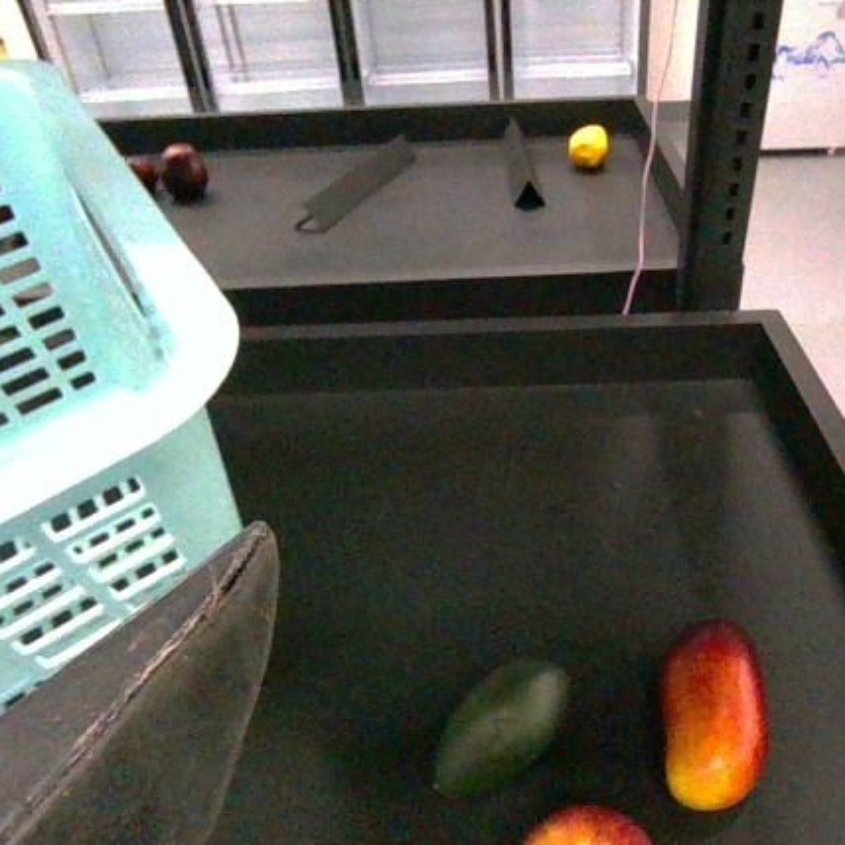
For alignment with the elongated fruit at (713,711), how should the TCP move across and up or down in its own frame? Right by 97 millimetres, down by 332 millimetres.
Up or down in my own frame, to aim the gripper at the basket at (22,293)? Down.
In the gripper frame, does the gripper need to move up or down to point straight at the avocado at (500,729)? Down.
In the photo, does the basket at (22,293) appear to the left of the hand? Yes.
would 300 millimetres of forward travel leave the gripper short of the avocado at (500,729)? No.
